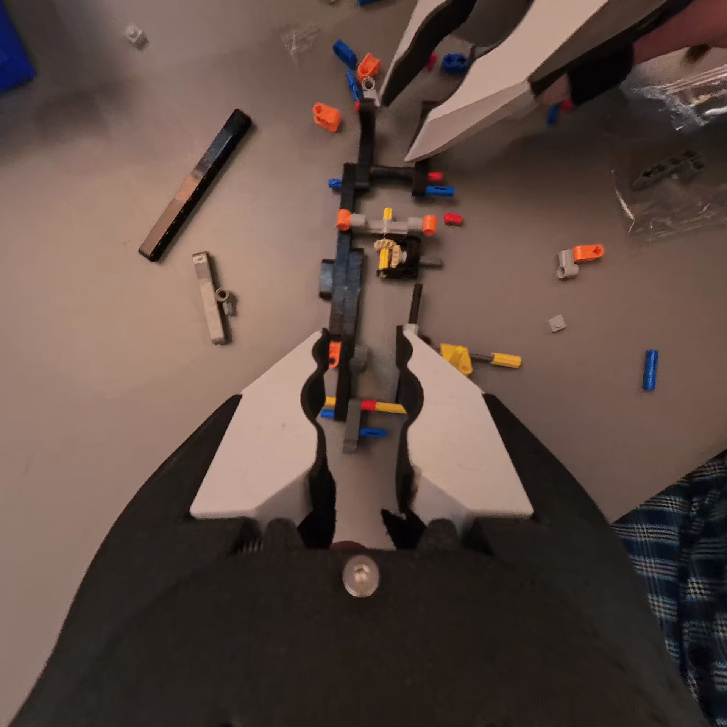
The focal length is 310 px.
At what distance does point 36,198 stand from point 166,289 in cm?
9.4

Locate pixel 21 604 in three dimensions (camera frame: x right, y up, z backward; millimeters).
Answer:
(-211, -149, -188)

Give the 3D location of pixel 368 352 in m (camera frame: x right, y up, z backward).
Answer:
(0.003, 0.007, -0.187)

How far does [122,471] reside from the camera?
0.187 metres

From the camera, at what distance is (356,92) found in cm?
17.8

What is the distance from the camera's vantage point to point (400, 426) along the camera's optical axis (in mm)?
188

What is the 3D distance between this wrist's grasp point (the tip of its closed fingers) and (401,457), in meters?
0.087

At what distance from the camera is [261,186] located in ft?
0.605

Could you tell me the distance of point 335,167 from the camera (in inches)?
7.26

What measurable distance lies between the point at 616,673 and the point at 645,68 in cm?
29.4

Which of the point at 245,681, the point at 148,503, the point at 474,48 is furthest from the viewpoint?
the point at 474,48

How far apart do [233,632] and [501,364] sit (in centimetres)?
17.8

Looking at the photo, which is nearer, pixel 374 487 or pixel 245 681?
pixel 245 681

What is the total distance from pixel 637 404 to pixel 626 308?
59 mm

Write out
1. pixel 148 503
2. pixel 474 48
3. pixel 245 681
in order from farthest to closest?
pixel 474 48 > pixel 148 503 > pixel 245 681

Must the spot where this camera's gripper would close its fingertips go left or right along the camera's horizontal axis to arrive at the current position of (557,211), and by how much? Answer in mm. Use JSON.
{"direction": "right", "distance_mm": 117}

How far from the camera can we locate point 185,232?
7.26 inches

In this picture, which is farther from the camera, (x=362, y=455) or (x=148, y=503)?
(x=362, y=455)

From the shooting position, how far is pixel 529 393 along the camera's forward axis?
188 mm

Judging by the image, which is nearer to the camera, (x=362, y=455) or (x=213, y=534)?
(x=213, y=534)

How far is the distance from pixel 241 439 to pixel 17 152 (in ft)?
0.822

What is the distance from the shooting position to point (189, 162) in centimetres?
18.4

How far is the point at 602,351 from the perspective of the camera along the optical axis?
18.7cm

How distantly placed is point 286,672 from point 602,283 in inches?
9.12

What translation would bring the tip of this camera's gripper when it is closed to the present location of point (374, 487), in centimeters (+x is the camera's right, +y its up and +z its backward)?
(0.7, -9.2, -3.7)

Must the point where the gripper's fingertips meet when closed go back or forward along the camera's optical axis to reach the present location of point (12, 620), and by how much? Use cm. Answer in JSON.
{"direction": "forward", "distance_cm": 3.7}

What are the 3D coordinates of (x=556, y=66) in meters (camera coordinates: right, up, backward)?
(0.073, 0.113, -0.116)
